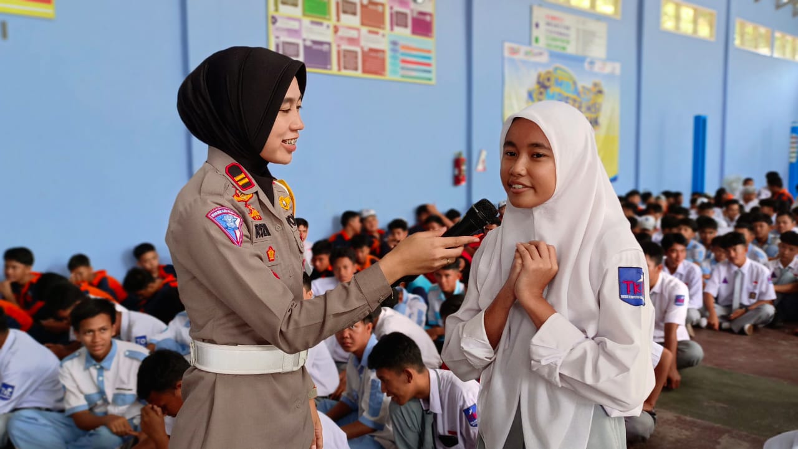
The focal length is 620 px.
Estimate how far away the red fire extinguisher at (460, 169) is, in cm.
629.7
